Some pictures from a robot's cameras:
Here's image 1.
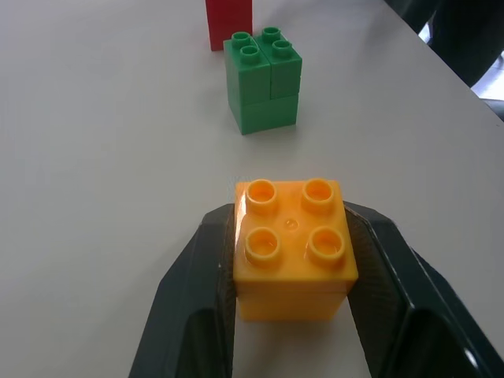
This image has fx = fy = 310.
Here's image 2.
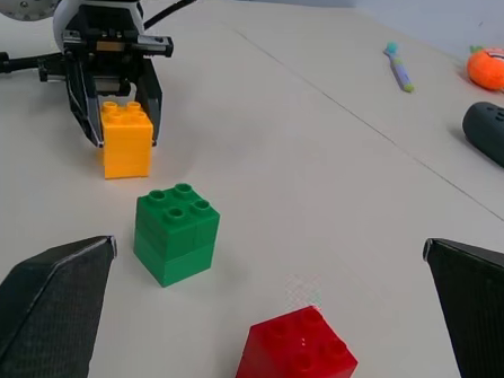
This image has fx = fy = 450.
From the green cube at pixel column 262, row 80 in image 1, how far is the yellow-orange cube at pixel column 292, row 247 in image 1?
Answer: about 9 centimetres
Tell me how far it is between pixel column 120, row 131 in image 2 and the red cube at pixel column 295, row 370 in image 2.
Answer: about 18 centimetres
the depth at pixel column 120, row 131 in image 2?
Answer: about 28 centimetres
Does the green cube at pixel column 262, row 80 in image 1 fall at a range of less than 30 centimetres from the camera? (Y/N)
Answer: Y
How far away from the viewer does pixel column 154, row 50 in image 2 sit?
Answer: about 32 centimetres
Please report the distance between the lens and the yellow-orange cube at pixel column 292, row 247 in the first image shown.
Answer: about 8 centimetres
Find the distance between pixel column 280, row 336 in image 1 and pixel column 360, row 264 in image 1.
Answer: about 3 centimetres
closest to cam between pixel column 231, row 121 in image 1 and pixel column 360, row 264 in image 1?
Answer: pixel column 360, row 264 in image 1
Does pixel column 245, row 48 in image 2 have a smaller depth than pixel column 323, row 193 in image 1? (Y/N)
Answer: N
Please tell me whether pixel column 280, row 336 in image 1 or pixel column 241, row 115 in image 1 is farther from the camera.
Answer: pixel column 241, row 115 in image 1
